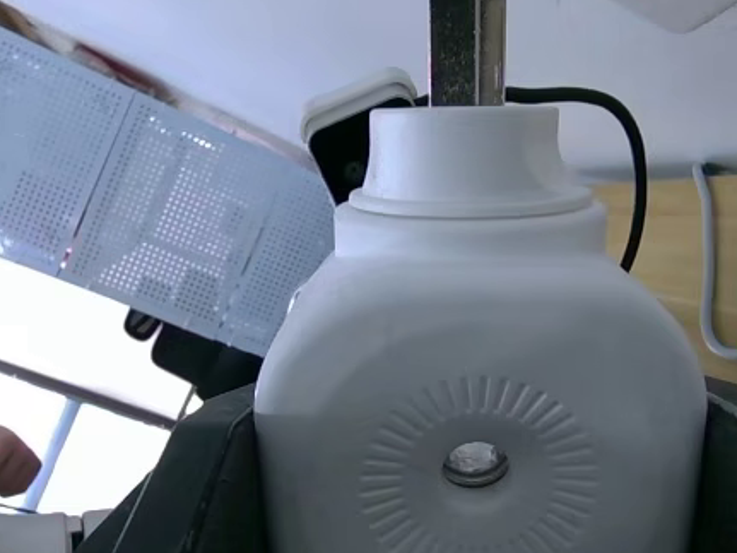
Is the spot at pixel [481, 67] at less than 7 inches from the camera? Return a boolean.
true
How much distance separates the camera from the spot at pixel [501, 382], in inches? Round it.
approximately 3 inches
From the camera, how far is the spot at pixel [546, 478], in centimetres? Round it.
approximately 8 centimetres
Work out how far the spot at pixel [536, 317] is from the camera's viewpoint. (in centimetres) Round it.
approximately 8 centimetres
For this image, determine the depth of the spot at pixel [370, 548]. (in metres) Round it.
approximately 0.08 metres
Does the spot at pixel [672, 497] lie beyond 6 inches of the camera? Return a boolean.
false
